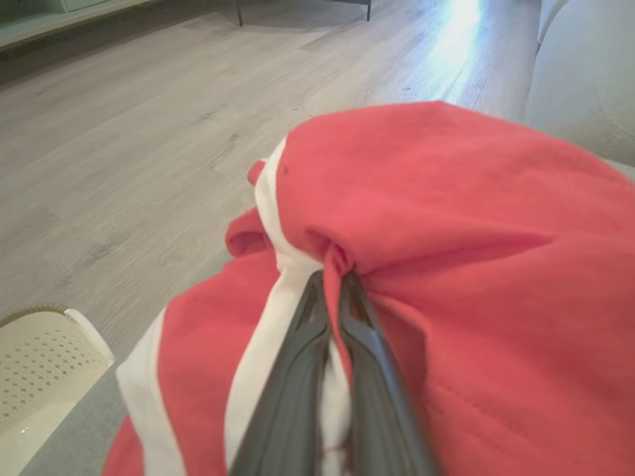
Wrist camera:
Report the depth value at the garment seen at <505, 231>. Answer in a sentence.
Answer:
The camera depth at the garment seen at <505, 231> is 84 millimetres.
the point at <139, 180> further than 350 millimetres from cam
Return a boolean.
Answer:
True
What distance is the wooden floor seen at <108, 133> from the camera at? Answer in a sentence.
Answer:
The photo places the wooden floor seen at <108, 133> at a depth of 1038 millimetres.
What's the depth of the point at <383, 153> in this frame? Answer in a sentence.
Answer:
The camera is separated from the point at <383, 153> by 117 millimetres.
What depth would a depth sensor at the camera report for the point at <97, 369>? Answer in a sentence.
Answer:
The estimated depth of the point at <97, 369> from the camera is 489 millimetres.
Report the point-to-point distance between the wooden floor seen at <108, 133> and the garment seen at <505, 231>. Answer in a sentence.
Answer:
The vector from the wooden floor seen at <108, 133> to the garment seen at <505, 231> has a length of 1230 millimetres.
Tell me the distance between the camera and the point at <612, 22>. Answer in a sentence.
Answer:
The camera depth at the point at <612, 22> is 640 millimetres.
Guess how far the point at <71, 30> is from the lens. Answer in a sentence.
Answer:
The camera is separated from the point at <71, 30> by 1680 millimetres.
